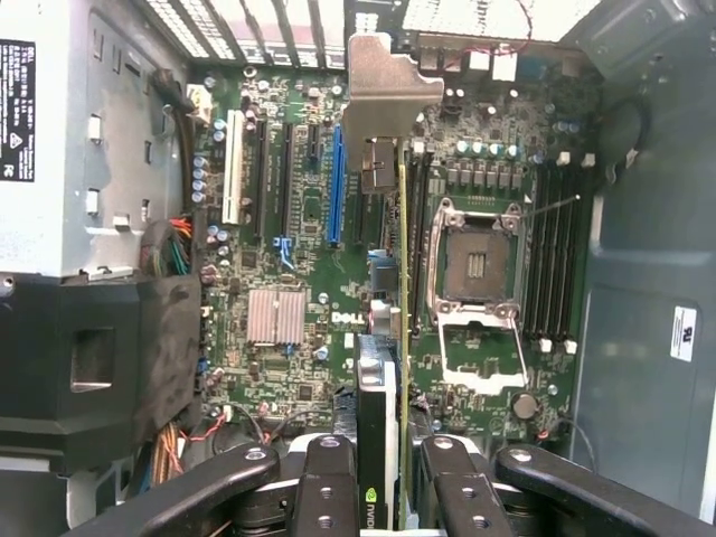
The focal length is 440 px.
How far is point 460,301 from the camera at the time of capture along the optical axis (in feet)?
1.169

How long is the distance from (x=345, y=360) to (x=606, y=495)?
0.933 feet

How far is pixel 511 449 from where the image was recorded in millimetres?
102

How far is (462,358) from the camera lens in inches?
14.29

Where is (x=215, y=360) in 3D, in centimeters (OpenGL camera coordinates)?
(-11.6, -7.1, -35.9)

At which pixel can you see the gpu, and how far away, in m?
(379, 391), 0.124 m

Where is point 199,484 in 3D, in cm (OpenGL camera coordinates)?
(-3.1, -4.1, -8.5)

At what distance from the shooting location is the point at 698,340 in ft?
0.790

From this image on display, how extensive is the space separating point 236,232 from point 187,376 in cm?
11.6

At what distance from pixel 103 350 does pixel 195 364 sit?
0.356 ft

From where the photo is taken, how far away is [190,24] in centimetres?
28.0

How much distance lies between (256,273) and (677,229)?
0.290 metres

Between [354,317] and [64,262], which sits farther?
[354,317]

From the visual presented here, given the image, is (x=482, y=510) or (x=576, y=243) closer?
(x=482, y=510)

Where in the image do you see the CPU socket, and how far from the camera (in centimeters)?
(476, 262), 35.6 centimeters

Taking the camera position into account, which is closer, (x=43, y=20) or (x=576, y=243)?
(x=43, y=20)

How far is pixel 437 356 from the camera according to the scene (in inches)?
14.21

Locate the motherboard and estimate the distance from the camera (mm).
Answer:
[281, 223], 352 mm

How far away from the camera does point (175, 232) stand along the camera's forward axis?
0.309 meters

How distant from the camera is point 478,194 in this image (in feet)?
1.162
